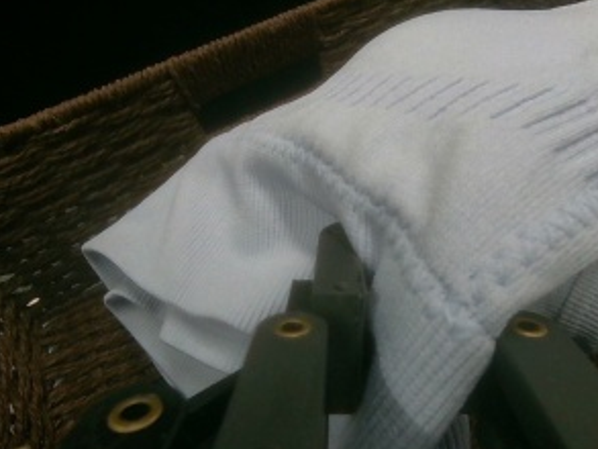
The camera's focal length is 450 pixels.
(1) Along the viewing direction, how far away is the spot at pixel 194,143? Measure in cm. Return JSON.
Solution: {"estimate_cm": 26.1}
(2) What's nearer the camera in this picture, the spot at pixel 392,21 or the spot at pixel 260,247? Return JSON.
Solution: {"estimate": "spot at pixel 260,247"}
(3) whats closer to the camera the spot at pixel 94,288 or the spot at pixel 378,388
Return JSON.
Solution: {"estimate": "spot at pixel 378,388"}
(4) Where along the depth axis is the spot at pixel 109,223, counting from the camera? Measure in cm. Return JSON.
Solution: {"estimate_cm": 26.9}
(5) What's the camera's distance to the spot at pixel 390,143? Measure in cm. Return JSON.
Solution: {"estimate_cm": 9.1}
